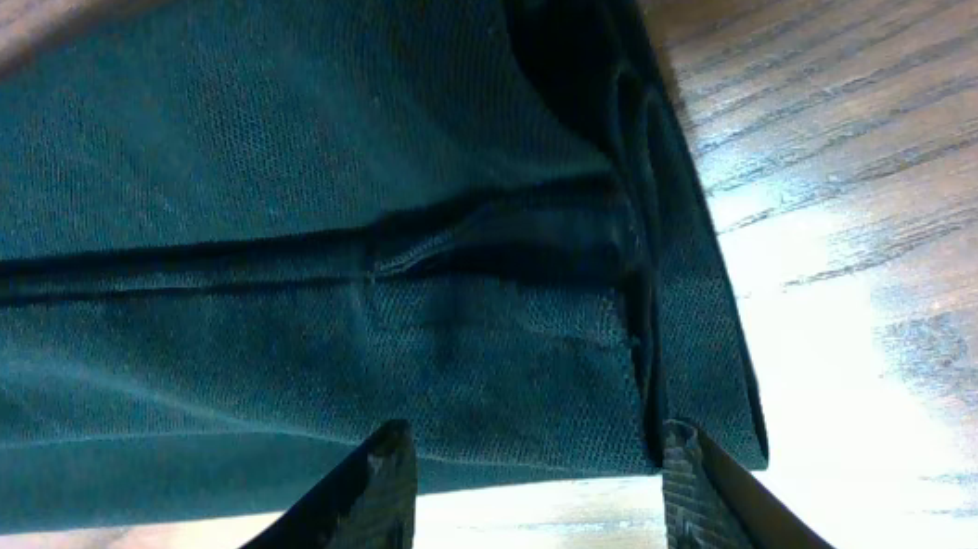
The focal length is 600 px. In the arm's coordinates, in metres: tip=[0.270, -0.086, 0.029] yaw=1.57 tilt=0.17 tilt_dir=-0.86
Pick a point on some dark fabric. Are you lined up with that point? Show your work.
Dark fabric: pixel (331, 217)
Where the gripper would land: (557, 347)
Offset right in the image ≈ -0.048 m
Offset up in the image ≈ 0.020 m
Image right, in the arm's axes = (cos(yaw), sin(yaw)) = (cos(1.57), sin(1.57)) = (0.001, 1.000)
Image up, in the arm's axes = (-sin(yaw), cos(yaw)) = (-1.000, 0.001)
Move = offset right * image right + offset up * image up = -0.048 * (0.001, 1.000) + 0.020 * (-1.000, 0.001) = (-0.020, -0.048) m
Goal = tip + move = (0.270, -0.086) + (-0.020, -0.048) = (0.250, -0.134) m
Length of the move = sqrt((-0.020)^2 + (-0.048)^2) = 0.052 m
Lined up (within 0.02 m)? 0.052 >= 0.02, so no
